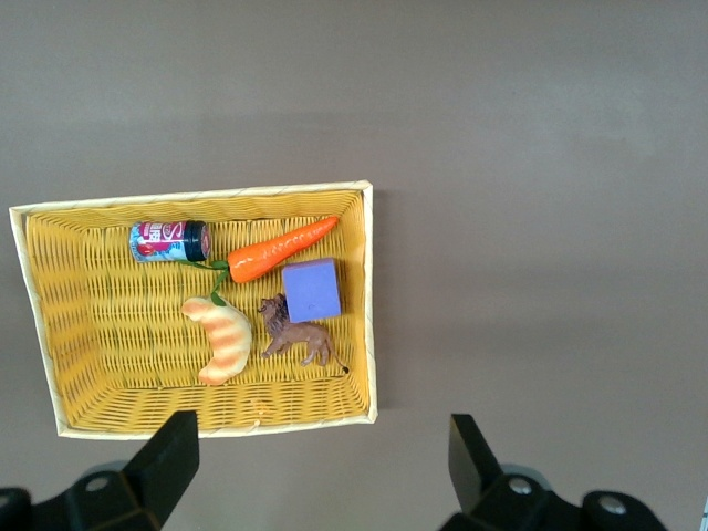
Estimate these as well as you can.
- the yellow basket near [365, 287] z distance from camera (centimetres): 49.2
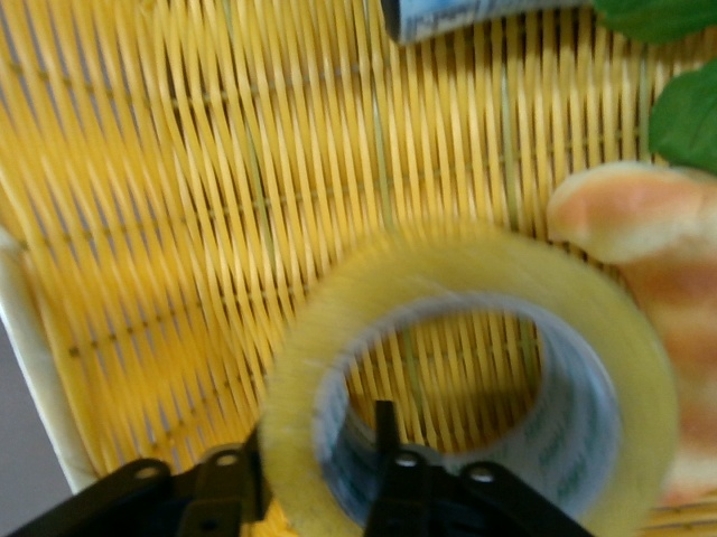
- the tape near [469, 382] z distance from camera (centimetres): 16.6
